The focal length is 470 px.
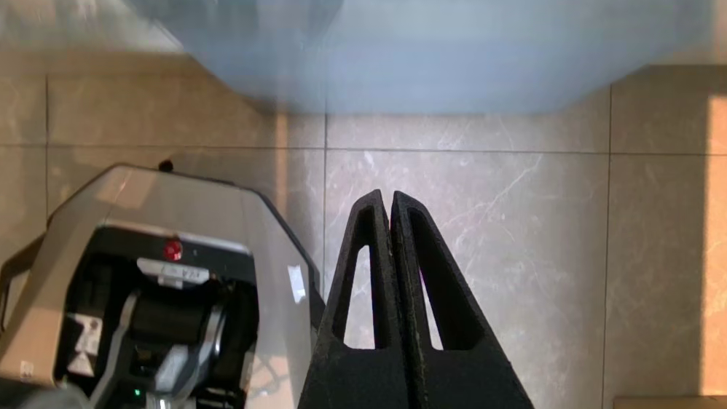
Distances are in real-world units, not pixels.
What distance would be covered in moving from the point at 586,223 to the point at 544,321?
9.06 inches

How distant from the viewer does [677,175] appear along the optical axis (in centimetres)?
99.6

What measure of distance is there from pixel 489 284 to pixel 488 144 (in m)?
0.303

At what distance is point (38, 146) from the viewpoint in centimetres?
102.4

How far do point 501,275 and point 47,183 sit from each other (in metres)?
1.037

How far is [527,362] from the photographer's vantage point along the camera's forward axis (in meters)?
1.022

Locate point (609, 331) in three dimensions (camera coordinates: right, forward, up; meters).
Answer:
(0.536, 1.018, -0.278)

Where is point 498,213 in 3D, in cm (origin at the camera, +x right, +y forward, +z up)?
(29.1, 101.9, -2.0)

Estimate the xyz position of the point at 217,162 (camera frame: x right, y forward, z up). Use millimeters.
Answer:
(-323, 1026, 92)

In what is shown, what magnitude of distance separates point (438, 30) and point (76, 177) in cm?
89.0

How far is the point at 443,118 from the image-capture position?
3.356ft

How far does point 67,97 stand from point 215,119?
33.9 centimetres

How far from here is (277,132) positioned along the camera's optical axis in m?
1.032

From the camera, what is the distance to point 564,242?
1.017 meters

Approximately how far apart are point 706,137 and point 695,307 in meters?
0.361

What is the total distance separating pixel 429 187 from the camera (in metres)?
1.024

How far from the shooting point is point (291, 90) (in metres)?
0.814

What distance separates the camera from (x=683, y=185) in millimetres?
998
